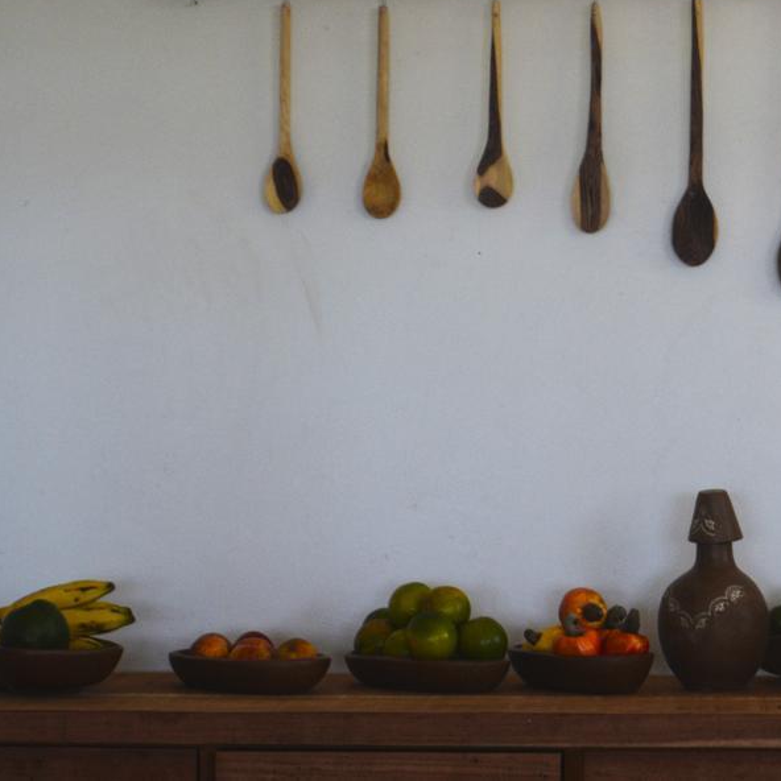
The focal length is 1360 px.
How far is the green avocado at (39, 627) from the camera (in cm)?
223.6
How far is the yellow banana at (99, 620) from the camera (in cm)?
238.9
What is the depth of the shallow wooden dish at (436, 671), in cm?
225.6
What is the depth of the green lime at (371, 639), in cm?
235.2
